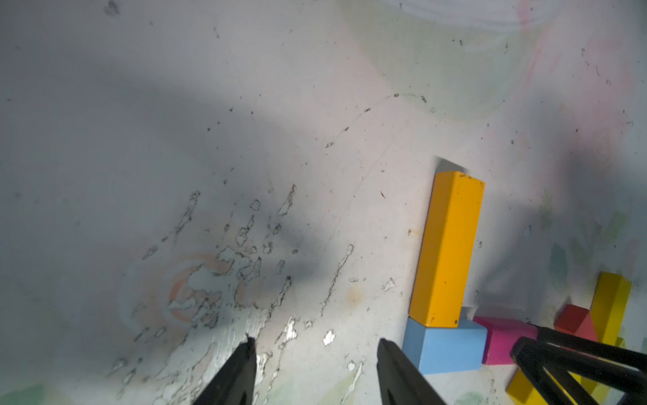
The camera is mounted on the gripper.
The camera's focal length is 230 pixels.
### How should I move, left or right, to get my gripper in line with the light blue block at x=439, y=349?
Right

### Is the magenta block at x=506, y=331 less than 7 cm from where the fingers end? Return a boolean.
False

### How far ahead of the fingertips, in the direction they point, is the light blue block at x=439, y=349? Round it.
0.03 m

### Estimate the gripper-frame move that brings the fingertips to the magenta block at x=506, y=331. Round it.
0.14 m right, 0.06 m down, 0.05 m forward

